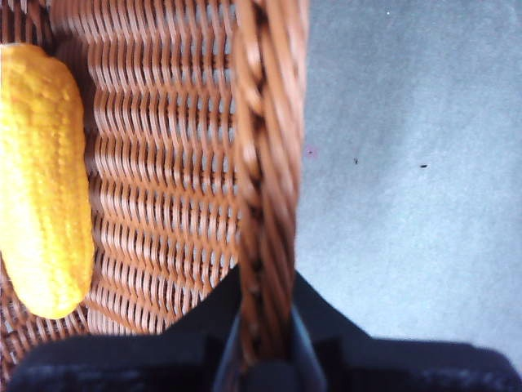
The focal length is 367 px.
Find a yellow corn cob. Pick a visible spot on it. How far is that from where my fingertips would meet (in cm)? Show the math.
Where the fingertips would meet: at (267, 265), depth ≈ 13.4 cm
Yellow corn cob: at (45, 175), depth ≈ 18.4 cm
Forward = object depth - fingertip depth = 18.4 - 13.4 = 5.0 cm
Right of the fingertips ≈ -11.1 cm
Down from the fingertips ≈ -3.6 cm
Total distance = √(forward² + right² + down²) = √(5.0² + (-11.1)² + (-3.6)²) = 12.7 cm
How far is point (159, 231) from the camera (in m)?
0.190
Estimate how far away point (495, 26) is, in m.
0.281
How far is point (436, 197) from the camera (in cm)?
30.6
